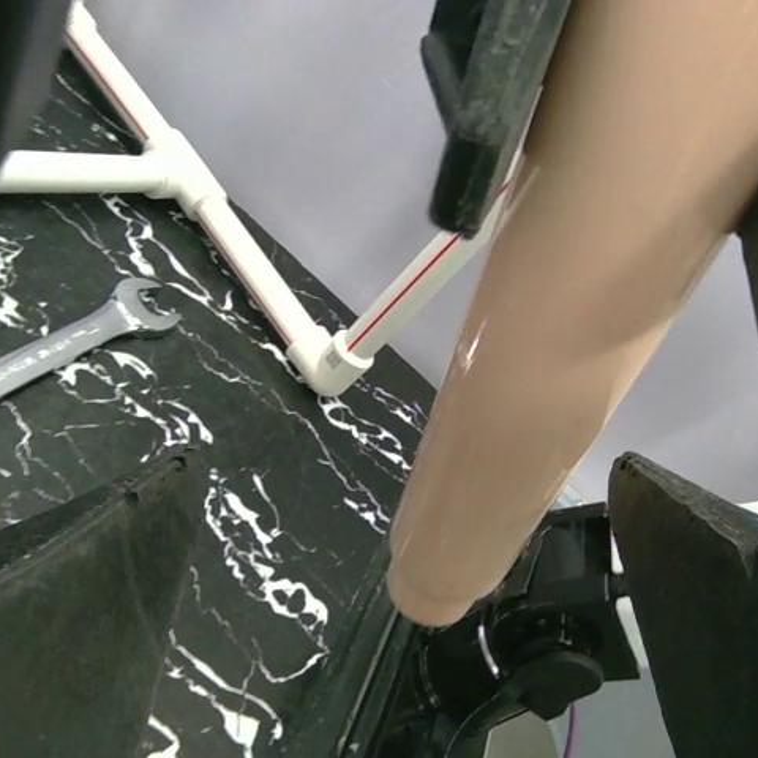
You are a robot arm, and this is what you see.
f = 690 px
Question: how far is the handle @ (581, 302) off the gripper centerline, left or right, in meters?
Answer: Right by 0.027 m.

